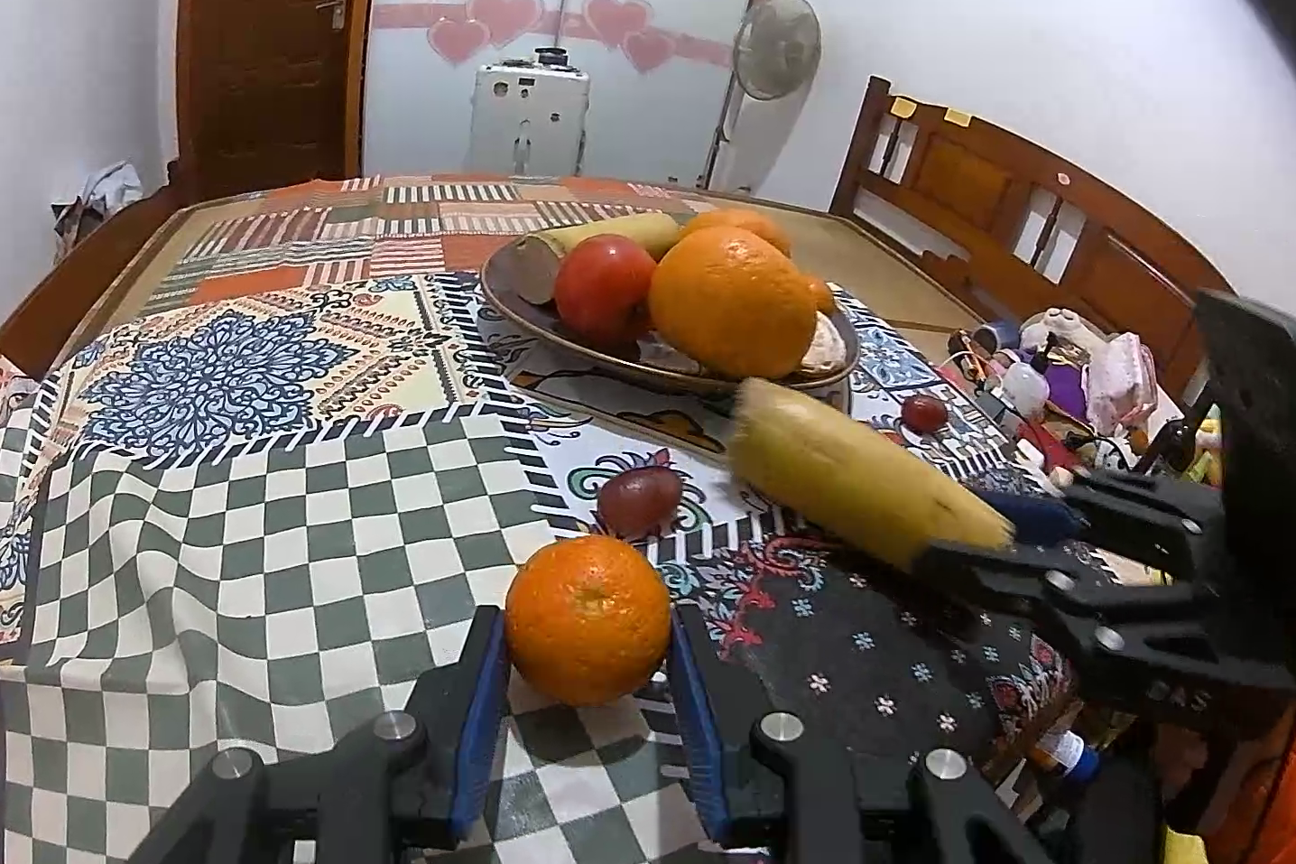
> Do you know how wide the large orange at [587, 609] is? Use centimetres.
3.4 cm.
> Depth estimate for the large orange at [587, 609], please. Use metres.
0.106 m.
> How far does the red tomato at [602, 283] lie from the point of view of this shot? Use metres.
0.216 m.
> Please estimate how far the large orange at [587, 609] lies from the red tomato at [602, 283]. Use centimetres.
15.2 cm.
